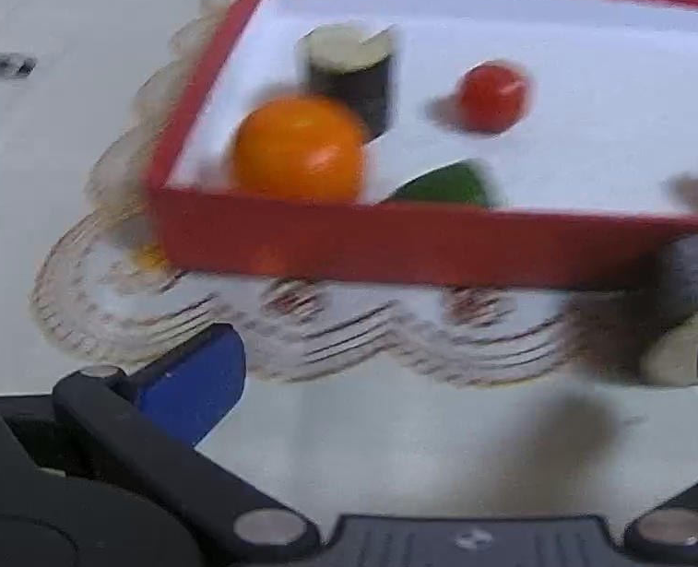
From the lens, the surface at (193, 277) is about 201 mm away.
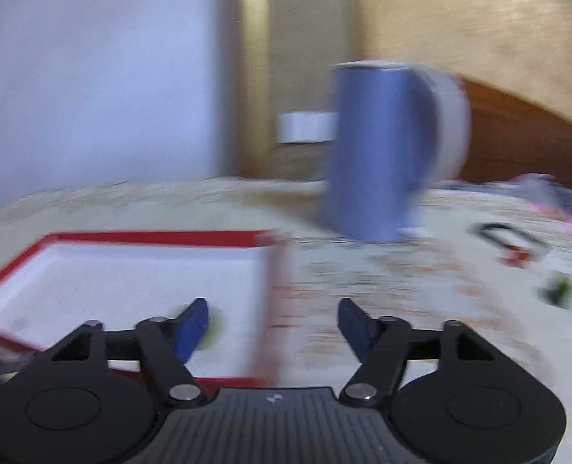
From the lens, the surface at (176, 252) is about 318 mm away.
